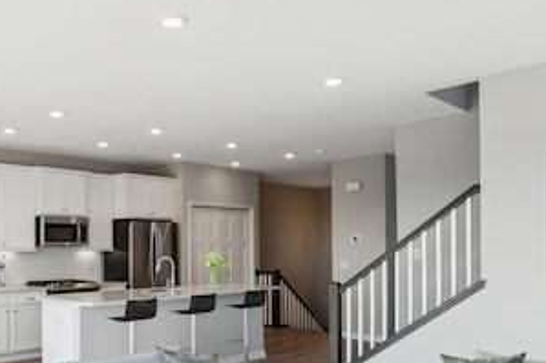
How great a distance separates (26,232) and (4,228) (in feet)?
1.04

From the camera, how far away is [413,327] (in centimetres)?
542

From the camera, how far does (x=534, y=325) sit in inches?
190

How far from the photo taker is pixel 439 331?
5271 millimetres

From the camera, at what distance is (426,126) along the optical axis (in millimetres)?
6915

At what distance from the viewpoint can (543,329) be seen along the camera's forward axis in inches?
189

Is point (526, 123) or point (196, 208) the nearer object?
point (526, 123)

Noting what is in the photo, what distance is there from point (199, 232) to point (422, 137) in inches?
155

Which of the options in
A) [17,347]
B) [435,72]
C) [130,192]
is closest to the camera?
[435,72]

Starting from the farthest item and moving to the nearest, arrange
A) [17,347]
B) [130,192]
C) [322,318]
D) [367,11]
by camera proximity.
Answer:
[322,318]
[130,192]
[17,347]
[367,11]

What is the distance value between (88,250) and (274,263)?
14.7ft

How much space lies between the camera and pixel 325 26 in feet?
12.6

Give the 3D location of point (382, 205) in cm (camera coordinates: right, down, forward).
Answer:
(149, 37, 887)

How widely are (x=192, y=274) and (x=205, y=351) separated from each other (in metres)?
2.86

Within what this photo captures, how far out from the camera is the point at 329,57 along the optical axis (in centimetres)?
443

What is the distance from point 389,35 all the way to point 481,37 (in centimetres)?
61

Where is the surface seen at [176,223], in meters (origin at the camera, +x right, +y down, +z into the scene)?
(-1.51, 0.65, 8.99)

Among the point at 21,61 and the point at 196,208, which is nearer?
the point at 21,61

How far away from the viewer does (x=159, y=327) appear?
5.98 meters

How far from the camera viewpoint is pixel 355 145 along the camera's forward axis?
8.20m

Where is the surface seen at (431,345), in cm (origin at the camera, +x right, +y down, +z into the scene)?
(133, 143, 531)

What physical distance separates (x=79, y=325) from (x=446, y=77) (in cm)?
381

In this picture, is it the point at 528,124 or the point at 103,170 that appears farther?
the point at 103,170
